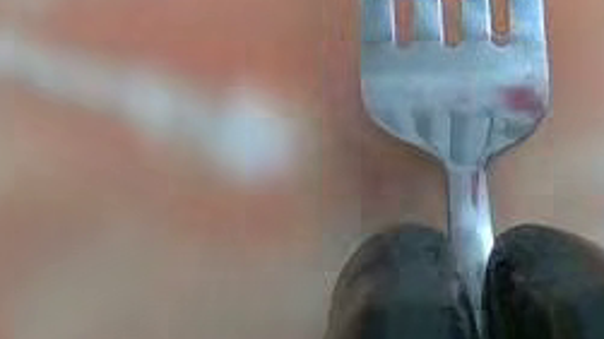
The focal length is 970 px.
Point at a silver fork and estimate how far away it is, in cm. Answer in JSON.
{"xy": [470, 99], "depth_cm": 13.0}
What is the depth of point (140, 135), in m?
0.137
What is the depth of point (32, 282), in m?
0.124
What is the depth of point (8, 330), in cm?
12.0
